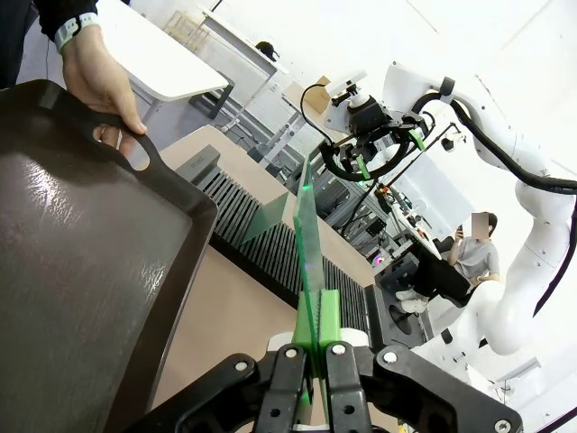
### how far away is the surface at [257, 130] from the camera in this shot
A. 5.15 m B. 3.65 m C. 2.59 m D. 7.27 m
B

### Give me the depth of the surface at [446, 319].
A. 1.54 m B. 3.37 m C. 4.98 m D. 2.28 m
B

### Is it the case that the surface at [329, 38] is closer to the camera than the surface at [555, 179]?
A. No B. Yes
A

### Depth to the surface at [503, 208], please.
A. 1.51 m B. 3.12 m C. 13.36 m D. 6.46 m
B

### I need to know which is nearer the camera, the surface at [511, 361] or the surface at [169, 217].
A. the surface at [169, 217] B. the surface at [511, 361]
A

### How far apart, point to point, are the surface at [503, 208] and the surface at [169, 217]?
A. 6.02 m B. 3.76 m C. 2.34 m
B

